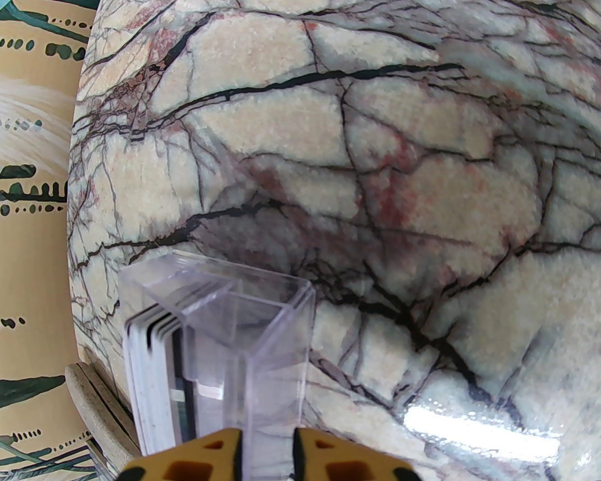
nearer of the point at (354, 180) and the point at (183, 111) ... point at (354, 180)
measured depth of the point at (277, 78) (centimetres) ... 13.7
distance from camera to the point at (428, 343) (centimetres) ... 11.1
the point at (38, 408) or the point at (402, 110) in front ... point at (402, 110)
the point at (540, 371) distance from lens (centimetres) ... 8.6
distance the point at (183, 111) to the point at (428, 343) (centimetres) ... 16.9
